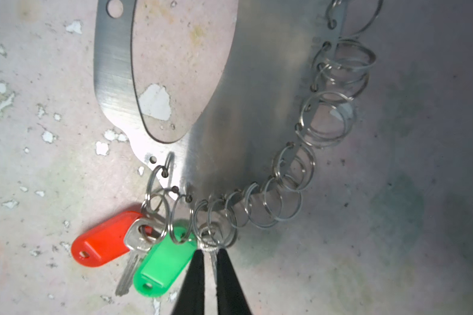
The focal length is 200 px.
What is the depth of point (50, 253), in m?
0.12
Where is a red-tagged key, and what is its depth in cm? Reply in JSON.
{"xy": [99, 245], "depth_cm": 11.7}
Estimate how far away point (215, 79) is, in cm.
10.7
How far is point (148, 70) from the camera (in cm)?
10.7
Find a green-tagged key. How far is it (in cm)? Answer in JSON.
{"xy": [163, 264], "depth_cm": 10.7}
